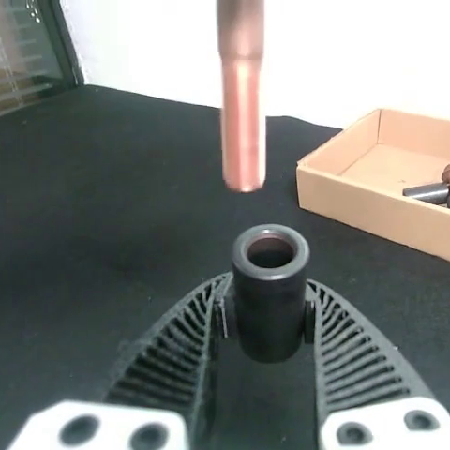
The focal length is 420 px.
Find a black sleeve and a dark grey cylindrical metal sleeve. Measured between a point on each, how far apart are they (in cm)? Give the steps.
Black sleeve: at (268, 328), depth ≈ 11.4 cm
Dark grey cylindrical metal sleeve: at (268, 305), depth ≈ 10.7 cm
Offset across the image ≈ 0.7 cm
Depth offset = 11.4 - 10.7 = 0.7 cm
Total distance = √(offset across the image² + depth offset²) = √(0.7² + 0.7²) = 1.0 cm
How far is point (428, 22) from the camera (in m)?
0.400
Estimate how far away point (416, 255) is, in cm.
30.3
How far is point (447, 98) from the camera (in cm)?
42.6
